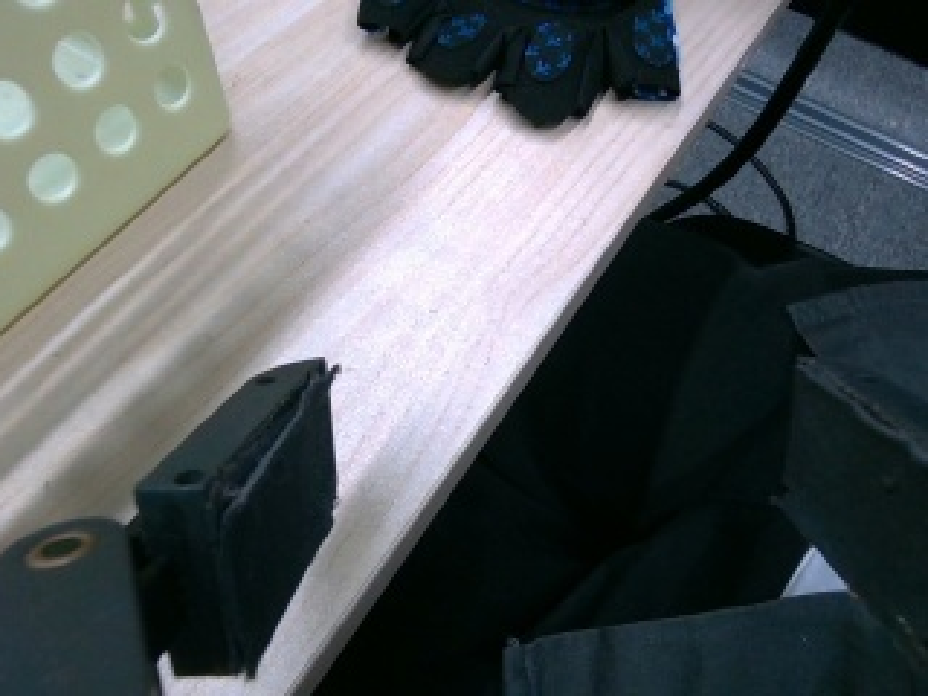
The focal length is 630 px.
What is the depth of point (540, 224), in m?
0.15
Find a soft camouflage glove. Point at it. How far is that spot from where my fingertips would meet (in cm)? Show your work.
Where the fingertips would meet: pixel (567, 384), depth ≈ 11.2 cm
Soft camouflage glove: pixel (564, 50), depth ≈ 16.7 cm
Ahead = object depth - fingertip depth = 16.7 - 11.2 = 5.5 cm
Right of the fingertips ≈ 0.4 cm
Down from the fingertips ≈ -8.5 cm
Straight-line distance = √(ahead² + right² + down²) = √(5.5² + 0.4² + (-8.5)²) = 10.1 cm
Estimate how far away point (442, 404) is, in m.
0.13
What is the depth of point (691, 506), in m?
0.22
